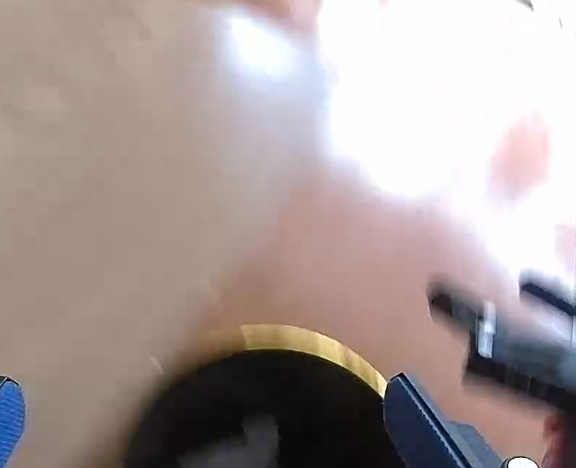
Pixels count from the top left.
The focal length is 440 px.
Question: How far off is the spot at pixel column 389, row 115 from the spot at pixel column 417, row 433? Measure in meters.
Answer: The distance is about 1.132 m.

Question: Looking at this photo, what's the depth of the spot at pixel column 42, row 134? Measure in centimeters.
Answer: About 20.7 cm.

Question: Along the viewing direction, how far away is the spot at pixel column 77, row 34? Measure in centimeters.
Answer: I'd say 27.8 cm.

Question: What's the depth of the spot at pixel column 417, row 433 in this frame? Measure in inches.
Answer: Around 3.6 in.

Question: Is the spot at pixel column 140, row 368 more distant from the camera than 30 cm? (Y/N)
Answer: N

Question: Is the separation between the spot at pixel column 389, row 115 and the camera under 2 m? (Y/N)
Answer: Y

